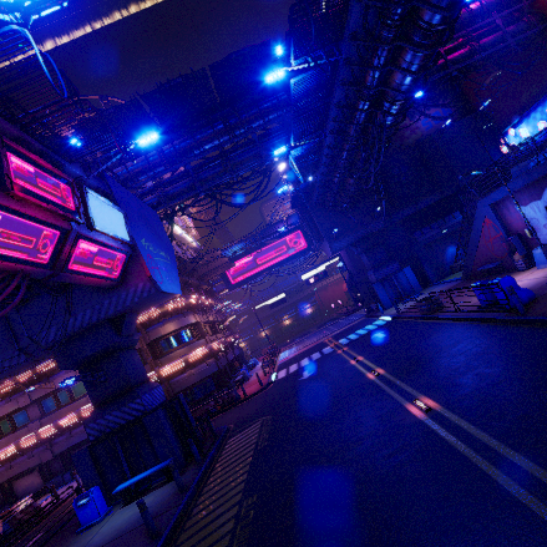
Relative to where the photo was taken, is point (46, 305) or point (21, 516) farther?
point (21, 516)

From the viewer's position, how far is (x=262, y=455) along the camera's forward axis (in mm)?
14464

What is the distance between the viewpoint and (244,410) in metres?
25.1

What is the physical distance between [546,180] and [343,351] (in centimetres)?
1597

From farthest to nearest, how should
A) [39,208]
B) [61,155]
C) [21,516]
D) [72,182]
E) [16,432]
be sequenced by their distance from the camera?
[16,432] → [21,516] → [61,155] → [72,182] → [39,208]

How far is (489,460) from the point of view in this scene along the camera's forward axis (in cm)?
711

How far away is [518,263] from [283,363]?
79.6 feet

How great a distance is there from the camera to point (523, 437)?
7175 mm

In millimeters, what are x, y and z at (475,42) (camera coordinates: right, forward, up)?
(14988, 27853, 17073)

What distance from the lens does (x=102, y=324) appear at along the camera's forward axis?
18993 mm

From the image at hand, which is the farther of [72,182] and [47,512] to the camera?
[47,512]

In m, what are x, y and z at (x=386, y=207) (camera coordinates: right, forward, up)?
(11.62, 39.46, 6.76)

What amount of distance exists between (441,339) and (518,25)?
2628cm

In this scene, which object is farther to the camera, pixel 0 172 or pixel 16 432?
pixel 16 432

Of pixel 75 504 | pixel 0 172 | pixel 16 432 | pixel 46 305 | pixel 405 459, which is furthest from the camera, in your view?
pixel 16 432

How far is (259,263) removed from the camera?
58489 mm

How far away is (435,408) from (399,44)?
42.8 ft

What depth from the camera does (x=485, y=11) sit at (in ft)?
91.3

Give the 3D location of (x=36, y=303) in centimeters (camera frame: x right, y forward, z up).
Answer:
(-1030, 1833, -126)

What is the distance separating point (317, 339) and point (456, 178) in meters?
22.9

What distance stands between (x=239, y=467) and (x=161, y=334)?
21.2 meters

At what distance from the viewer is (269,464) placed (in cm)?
1315

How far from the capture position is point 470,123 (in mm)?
38512
